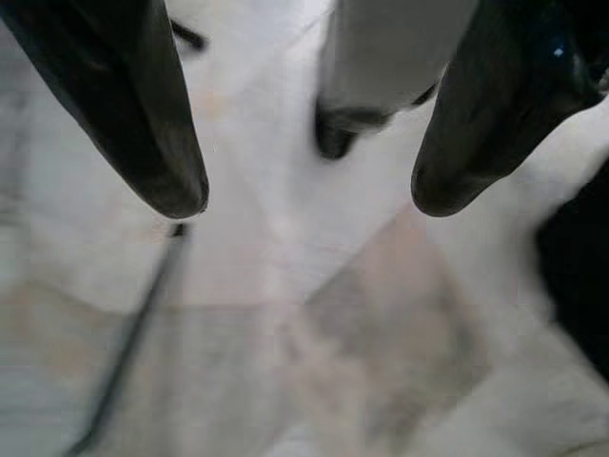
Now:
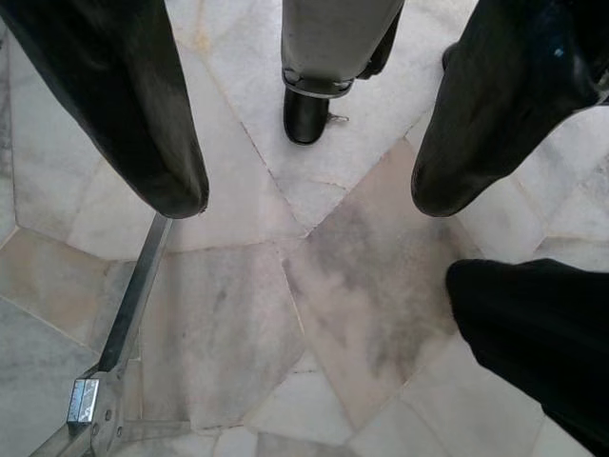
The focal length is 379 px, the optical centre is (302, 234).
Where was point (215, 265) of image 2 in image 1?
[213, 325]
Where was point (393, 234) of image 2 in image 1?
[395, 303]
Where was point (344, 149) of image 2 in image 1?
[349, 215]
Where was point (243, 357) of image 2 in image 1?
[235, 419]
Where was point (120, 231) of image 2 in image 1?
[121, 286]
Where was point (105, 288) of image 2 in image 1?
[104, 340]
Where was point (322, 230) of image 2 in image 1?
[321, 296]
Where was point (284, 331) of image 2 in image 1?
[278, 396]
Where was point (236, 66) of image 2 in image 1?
[244, 128]
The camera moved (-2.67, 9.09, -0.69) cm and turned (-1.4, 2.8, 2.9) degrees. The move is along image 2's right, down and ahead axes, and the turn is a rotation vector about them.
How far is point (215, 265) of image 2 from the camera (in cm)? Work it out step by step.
Match in image 1: (213, 325)
Lens distortion: small
Without the rotation = (213, 325) rotated by (1.4, -2.8, -2.9) degrees = (198, 321)
Parallax in y = 321 − 265 = 56 px
Pixels from centre = 321 − 234 = 87 px
Depth = (focal length × move down − pixels from centre × move ahead) / parallax = (379 × 9.09 − 87 × (-0.69)) / 56 = (3445.11 − (-60.03)) / 56 = 3505.14 / 56 = 62.6 cm
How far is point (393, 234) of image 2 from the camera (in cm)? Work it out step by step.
Match in image 1: (395, 303)
Lens distortion: small
Without the rotation = (395, 303) rotated by (1.4, -2.8, -2.9) degrees = (378, 289)
Parallax in y = 289 − 234 = 55 px
Pixels from centre = 289 − 234 = 55 px
Depth = (focal length × move down − pixels from centre × move ahead) / parallax = (379 × 9.09 − 55 × (-0.69)) / 55 = (3445.11 − (-37.95)) / 55 = 3483.06 / 55 = 63.3 cm
